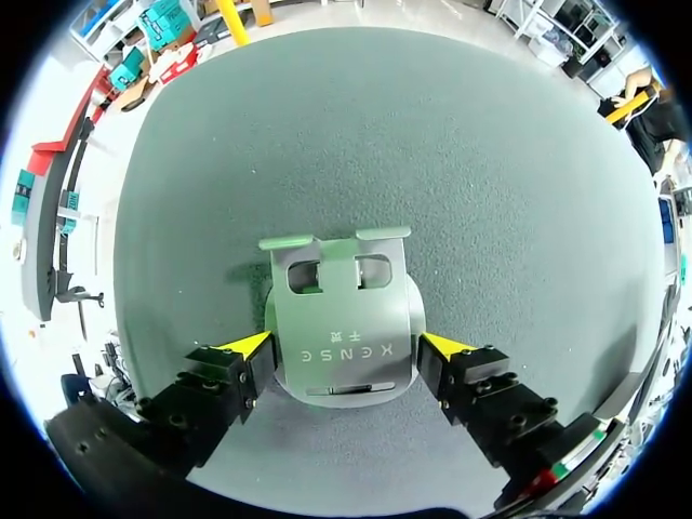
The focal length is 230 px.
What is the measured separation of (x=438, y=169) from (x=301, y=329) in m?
0.112

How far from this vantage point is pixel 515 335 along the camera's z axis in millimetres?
111

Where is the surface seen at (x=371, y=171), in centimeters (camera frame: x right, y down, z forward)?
(1.3, -4.5, 11.8)

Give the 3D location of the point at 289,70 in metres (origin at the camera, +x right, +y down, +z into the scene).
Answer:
(-0.043, -0.136, 0.125)

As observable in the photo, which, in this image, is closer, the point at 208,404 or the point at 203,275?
the point at 208,404

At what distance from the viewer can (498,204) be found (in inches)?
4.59

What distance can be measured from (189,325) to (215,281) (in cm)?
3.7

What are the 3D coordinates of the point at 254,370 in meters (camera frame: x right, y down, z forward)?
(-0.038, 0.047, 0.078)

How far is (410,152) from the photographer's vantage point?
0.390 feet

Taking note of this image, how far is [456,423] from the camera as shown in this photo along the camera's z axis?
5.8 cm

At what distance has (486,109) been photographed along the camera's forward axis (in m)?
0.122

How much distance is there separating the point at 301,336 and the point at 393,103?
0.475 feet

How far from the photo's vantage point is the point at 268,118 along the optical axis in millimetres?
121

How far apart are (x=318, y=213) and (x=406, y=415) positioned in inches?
5.03

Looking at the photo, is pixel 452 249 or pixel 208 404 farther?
pixel 452 249

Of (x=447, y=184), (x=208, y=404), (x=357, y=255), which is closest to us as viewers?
(x=208, y=404)

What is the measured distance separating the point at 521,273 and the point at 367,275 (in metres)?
0.102

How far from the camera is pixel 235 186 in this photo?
0.387 feet

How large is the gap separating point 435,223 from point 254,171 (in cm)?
10.6

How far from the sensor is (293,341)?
9.4cm

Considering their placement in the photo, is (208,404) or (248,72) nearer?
(208,404)

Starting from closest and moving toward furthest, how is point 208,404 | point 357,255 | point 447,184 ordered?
1. point 208,404
2. point 357,255
3. point 447,184

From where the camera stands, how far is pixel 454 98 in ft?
0.402
